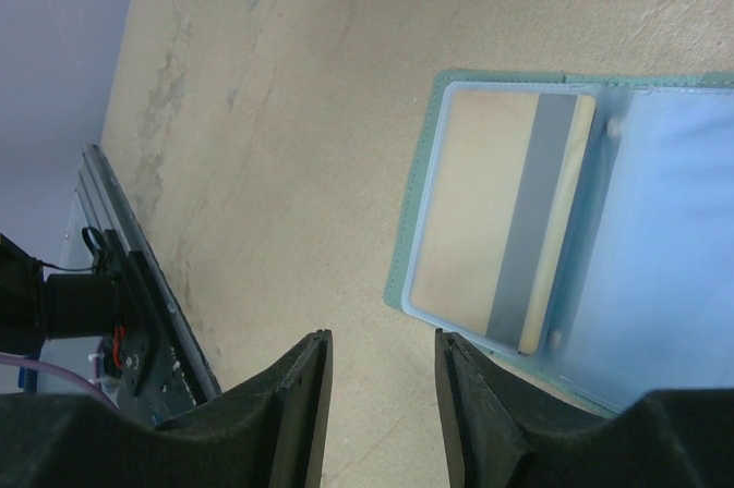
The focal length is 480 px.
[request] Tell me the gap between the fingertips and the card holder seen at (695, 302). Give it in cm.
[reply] 8.8 centimeters.
